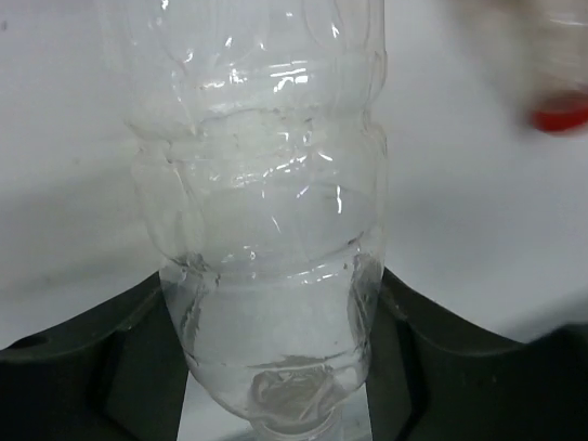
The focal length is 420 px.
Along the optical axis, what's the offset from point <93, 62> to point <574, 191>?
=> The offset in depth of point <574, 191> relative to point <93, 62> is 9.0 centimeters.
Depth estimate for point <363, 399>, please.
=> Point <363, 399> lies at roughly 24.6 centimeters from the camera.
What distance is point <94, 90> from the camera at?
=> Point <94, 90> is at a depth of 18.5 centimeters.
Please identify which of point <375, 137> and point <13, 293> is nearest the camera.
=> Between point <13, 293> and point <375, 137>, the nearer to the camera turns out to be point <13, 293>.
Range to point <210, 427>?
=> The image puts point <210, 427> at a depth of 21.8 centimeters.
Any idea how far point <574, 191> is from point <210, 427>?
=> The direct distance between point <574, 191> and point <210, 427> works out to 26.5 centimeters.
